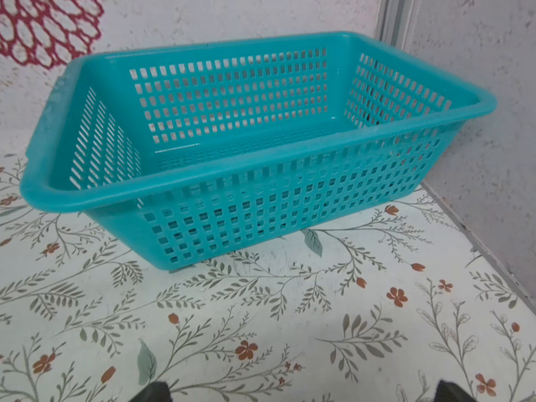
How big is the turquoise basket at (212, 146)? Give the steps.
Real size ≈ 31.7 cm
Edges: (25, 172), (457, 130)
Apparent size = √((457 − 25)² + (172 − 130)²) = 434 px
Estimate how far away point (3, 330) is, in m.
0.21
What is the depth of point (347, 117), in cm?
42.0
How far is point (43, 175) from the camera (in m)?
0.15
